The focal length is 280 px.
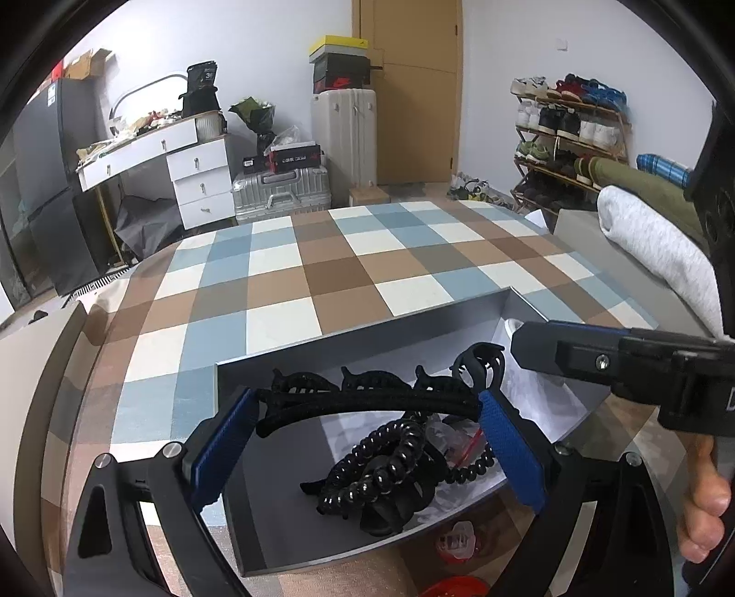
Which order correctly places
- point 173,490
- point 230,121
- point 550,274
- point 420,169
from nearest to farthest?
point 173,490 → point 550,274 → point 230,121 → point 420,169

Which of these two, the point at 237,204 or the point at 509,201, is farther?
the point at 509,201

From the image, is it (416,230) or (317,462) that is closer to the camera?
(317,462)

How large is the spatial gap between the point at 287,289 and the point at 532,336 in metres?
0.238

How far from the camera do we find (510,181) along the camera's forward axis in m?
1.648

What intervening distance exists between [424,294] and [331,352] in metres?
0.154

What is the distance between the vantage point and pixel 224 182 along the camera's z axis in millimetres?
1286

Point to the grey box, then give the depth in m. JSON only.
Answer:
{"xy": [368, 335], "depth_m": 0.146}

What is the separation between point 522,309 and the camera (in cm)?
16.4

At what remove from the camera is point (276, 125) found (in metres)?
1.487

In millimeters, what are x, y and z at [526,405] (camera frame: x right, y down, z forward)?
(95, 55, 144)

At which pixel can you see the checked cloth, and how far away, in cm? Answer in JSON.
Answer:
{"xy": [349, 271], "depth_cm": 30.5}

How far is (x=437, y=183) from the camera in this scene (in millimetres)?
2187

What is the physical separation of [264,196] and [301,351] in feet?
4.249

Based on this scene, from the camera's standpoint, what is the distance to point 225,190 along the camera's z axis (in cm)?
131.6

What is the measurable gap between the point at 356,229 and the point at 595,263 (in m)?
0.382

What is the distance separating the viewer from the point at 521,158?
1249 millimetres

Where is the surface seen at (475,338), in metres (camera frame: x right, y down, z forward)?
(0.074, 0.017, 0.186)

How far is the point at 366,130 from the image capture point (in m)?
1.325
